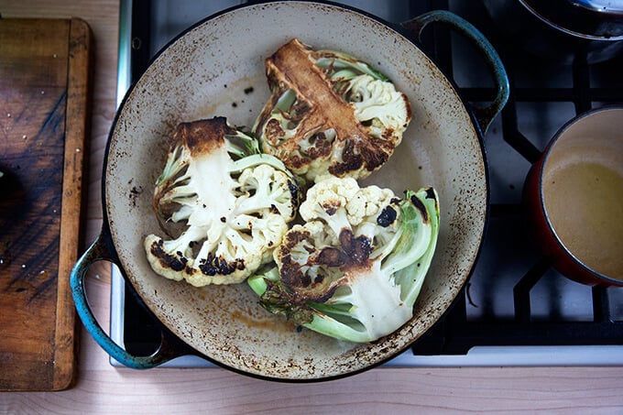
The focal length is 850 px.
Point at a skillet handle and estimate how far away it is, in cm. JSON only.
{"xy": [92, 322], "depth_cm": 65.0}
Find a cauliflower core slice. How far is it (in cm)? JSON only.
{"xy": [219, 205], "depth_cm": 68.9}
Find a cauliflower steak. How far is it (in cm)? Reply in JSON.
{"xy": [352, 260], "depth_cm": 67.0}
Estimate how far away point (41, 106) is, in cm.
75.5
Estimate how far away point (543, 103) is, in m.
0.758
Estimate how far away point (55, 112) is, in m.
0.754
